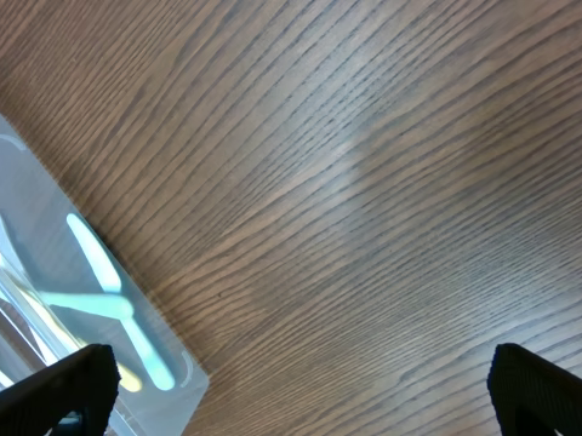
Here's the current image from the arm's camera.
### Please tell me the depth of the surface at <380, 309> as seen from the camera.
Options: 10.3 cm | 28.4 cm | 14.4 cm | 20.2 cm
28.4 cm

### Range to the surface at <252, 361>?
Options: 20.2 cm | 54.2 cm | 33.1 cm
33.1 cm

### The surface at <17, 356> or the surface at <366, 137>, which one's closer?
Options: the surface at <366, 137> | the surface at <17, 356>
the surface at <366, 137>

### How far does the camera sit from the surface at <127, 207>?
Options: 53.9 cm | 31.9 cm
31.9 cm

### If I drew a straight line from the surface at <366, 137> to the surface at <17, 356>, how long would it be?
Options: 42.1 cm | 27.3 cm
42.1 cm

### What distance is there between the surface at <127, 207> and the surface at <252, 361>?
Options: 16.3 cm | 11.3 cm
16.3 cm

